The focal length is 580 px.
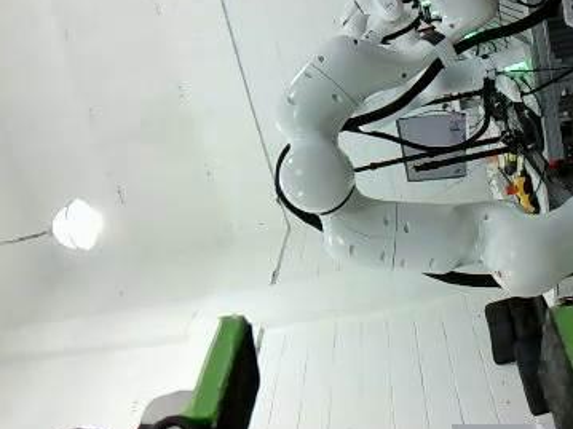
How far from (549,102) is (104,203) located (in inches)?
162.57

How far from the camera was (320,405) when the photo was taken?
3286 millimetres

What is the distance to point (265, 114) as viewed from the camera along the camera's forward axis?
4613 millimetres

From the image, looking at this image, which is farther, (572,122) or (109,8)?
(109,8)

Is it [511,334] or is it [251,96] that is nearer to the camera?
[511,334]

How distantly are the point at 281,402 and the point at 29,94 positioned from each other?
333.4cm

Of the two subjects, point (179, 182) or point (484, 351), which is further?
point (179, 182)

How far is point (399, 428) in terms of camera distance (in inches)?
118.55

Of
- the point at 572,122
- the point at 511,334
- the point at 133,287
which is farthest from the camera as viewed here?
the point at 133,287

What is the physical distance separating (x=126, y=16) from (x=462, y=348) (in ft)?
11.492

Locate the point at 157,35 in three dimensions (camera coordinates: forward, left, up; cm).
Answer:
(439.7, 105.9, 139.5)

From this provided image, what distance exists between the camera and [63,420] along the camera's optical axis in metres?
3.552

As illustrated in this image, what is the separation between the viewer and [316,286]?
14.235ft

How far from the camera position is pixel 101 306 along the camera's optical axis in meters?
4.682

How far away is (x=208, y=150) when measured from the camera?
4.782 meters

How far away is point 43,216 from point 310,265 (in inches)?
100.58

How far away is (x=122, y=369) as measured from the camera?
3.936 m

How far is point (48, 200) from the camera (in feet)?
16.641

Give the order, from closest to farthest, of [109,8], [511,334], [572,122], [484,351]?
[572,122] → [511,334] → [484,351] → [109,8]

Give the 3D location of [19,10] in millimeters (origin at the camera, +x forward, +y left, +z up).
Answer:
(4358, 2314, 1660)

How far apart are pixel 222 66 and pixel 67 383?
2.676 meters

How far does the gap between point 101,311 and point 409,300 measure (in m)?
2.497

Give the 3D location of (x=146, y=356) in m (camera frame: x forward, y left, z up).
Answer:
(4.008, 1.022, -1.015)
